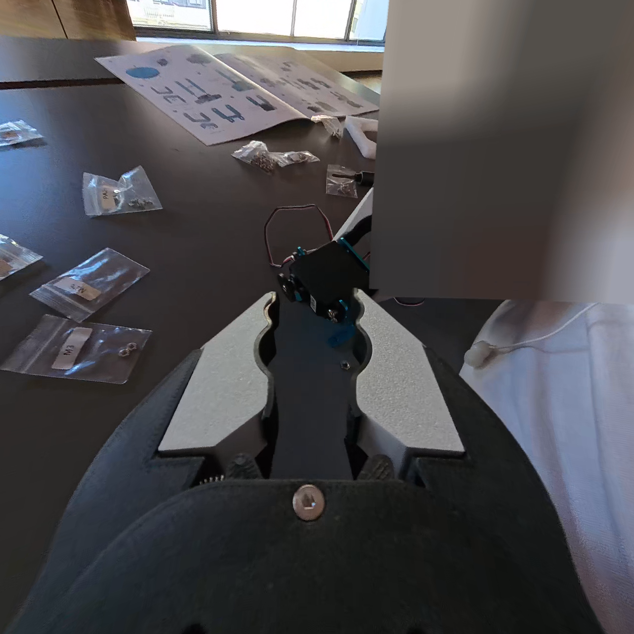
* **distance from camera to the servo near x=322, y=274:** 17 centimeters.
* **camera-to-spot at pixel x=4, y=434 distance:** 14 centimeters.
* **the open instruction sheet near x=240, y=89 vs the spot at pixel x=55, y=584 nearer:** The spot at pixel x=55, y=584.
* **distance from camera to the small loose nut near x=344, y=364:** 20 centimeters.
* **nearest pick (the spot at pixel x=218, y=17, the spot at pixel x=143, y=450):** The spot at pixel x=143, y=450.
